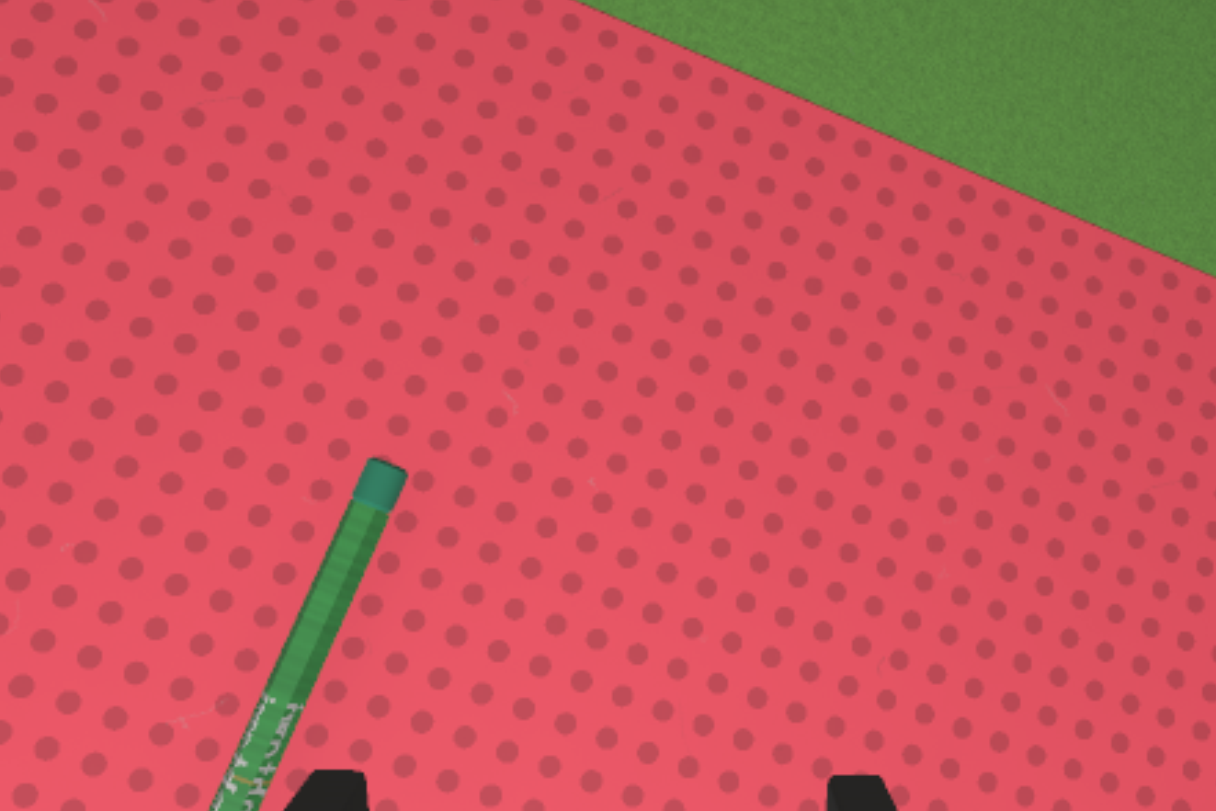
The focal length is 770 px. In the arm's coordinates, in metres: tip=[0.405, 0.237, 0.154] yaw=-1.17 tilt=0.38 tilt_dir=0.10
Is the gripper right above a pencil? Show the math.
Pencil: at (293, 677)
Where the gripper would land: (587, 741)
Gap right in the picture: about -0.069 m
Gap up in the picture: about 0.018 m
Picture right, in the arm's axes = (cos(yaw), sin(yaw)) = (cos(-1.17), sin(-1.17)) = (0.390, -0.921)
Picture up, in the arm's axes = (-sin(yaw), cos(yaw)) = (0.921, 0.390)
Move = gap right * picture right + gap up * picture up = -0.069 * (0.390, -0.921) + 0.018 * (0.921, 0.390) = (-0.010, 0.071) m
New position = tip + move = (0.405, 0.237) + (-0.010, 0.071) = (0.395, 0.308) m
Distance to move = sqrt((-0.010)^2 + 0.071^2) = 0.072 m
Lined up (within 0.02 m)? 0.072 >= 0.02, so no
